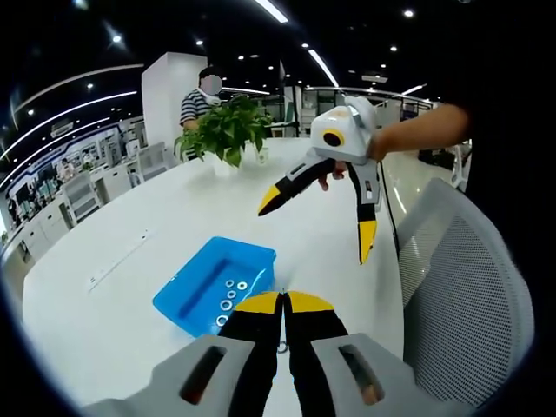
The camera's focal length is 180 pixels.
From the viewpoint of this photo, pixel 186,271 is ten inches away.
In the real scene, pixel 170,136 and pixel 349,318 are separated by one hundred thirty-two inches, point to point.
Along the camera's viewing axis, pixel 156,325 is seven inches out.
Pixel 186,271 lies at a distance from pixel 319,138 of about eleven inches.
The distance between the camera and pixel 170,136 comes out to one hundred inches.
The depth of pixel 319,138 is nine inches.
The photo places pixel 349,318 at a depth of eight inches.
